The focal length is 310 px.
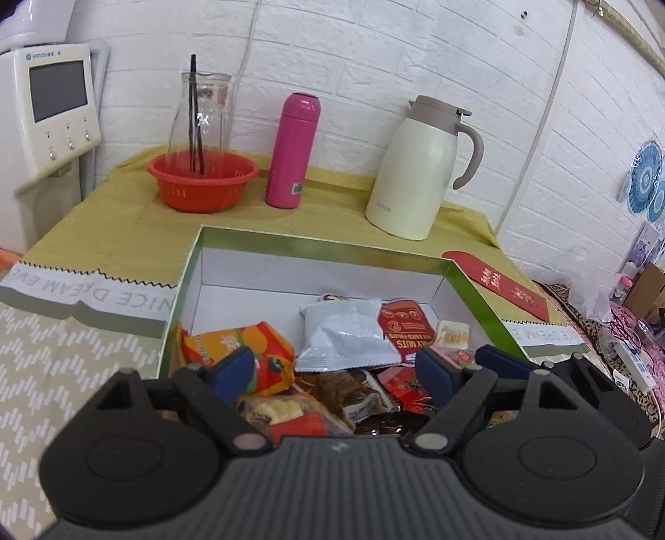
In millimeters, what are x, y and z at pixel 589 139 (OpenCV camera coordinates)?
(708, -392, 608)

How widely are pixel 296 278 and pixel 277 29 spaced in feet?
1.504

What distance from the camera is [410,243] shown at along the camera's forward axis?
1.816 ft

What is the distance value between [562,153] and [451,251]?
0.474 m

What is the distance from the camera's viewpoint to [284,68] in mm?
461

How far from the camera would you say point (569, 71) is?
487 millimetres

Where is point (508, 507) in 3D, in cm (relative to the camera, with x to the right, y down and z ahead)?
(2.9, 4.0, 3.7)

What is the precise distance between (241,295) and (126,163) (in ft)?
1.450

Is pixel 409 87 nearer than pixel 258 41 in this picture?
No

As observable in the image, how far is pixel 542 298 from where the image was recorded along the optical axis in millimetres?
518

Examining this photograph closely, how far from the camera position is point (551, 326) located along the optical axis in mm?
440

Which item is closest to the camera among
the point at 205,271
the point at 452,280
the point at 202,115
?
the point at 205,271

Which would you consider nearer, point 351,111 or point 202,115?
point 202,115

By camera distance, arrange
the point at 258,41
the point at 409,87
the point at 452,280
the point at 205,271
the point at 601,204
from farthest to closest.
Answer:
the point at 601,204
the point at 409,87
the point at 258,41
the point at 452,280
the point at 205,271

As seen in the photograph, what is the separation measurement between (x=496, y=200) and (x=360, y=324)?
24.25 inches

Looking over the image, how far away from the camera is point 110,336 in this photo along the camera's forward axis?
0.210 metres

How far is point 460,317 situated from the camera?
32.7 centimetres

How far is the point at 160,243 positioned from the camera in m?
0.339

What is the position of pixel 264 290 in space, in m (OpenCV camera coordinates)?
(-0.083, 0.015, 0.321)

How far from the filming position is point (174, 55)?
39.7 centimetres

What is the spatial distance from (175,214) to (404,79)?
478 millimetres

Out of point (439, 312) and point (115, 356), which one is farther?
point (439, 312)

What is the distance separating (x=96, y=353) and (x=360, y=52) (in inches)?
23.56
